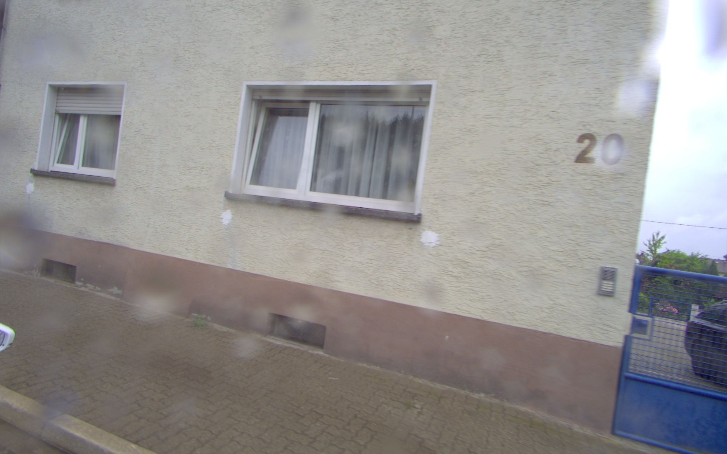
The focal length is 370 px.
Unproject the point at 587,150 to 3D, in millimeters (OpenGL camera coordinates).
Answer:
(2073, 775, -3484)

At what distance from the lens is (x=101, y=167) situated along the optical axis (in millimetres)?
6253

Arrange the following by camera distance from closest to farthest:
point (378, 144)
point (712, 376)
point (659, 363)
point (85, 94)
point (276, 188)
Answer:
point (378, 144) → point (276, 188) → point (85, 94) → point (712, 376) → point (659, 363)

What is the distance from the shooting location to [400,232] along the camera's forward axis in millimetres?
4037

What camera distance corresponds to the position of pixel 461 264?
3.79 metres

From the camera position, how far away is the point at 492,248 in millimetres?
3707

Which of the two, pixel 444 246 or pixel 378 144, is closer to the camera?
pixel 444 246

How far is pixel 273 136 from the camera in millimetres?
5221

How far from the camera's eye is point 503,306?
3643 mm

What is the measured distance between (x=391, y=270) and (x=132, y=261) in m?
3.79

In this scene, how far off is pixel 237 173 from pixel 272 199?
72 cm

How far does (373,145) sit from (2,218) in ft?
21.3

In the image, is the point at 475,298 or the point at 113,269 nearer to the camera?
the point at 475,298

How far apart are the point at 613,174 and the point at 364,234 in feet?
8.06

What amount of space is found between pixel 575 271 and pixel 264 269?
3369 millimetres

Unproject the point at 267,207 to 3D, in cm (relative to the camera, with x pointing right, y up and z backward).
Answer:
(-120, 36, -458)

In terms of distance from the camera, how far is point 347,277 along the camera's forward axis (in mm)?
4195

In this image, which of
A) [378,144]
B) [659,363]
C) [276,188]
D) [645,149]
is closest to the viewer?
[645,149]

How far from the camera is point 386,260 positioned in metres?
4.07

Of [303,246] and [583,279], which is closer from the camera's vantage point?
[583,279]

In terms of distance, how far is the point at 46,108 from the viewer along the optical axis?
6.12 metres

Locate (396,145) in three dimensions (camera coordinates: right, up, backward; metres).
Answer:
(0.39, 1.10, -4.66)

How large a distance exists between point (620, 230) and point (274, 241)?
360cm
